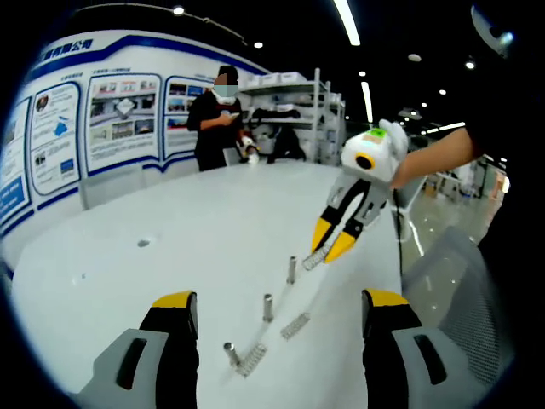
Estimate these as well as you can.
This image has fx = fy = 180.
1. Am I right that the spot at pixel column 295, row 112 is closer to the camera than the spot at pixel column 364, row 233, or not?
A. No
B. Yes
A. No
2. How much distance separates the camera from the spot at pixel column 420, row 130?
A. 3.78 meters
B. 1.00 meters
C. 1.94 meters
A. 3.78 meters
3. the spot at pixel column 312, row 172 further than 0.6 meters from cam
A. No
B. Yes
B. Yes
